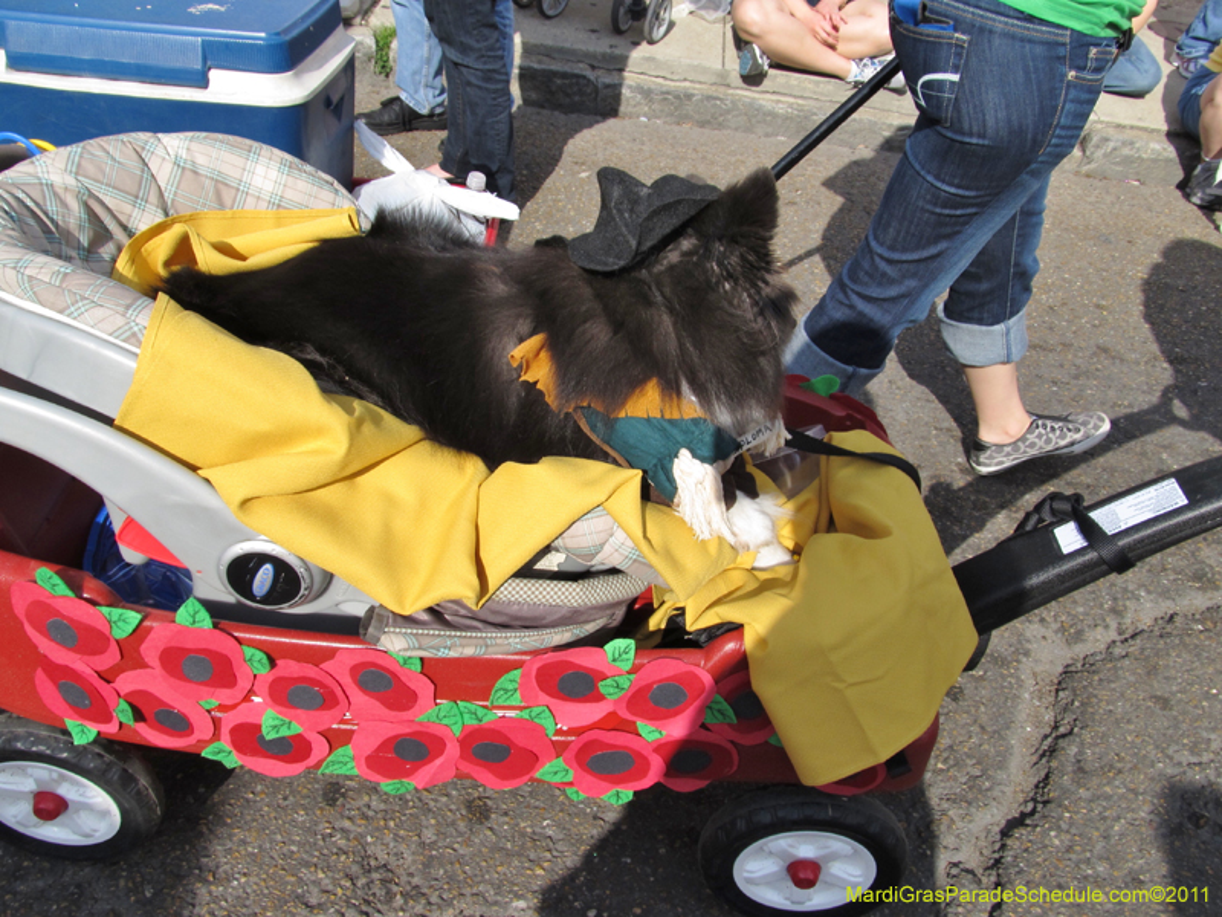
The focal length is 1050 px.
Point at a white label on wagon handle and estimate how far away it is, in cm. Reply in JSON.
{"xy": [1126, 512], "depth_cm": 102.0}
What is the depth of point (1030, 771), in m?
1.389
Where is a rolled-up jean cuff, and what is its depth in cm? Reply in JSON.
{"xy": [824, 364], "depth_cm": 152.8}
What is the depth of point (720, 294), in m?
1.028
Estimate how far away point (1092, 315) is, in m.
2.242
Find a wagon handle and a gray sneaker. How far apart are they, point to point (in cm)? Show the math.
Wagon handle: at (836, 118), depth: about 148.7 cm
Gray sneaker: at (1040, 442), depth: about 174.3 cm
Offset in the image plane: about 60.3 cm
Depth offset = 174.3 - 148.7 = 25.6 cm
Straight-line distance = sqrt(offset in the image plane^2 + depth offset^2) = sqrt(60.3^2 + 25.6^2) = 65.5 cm
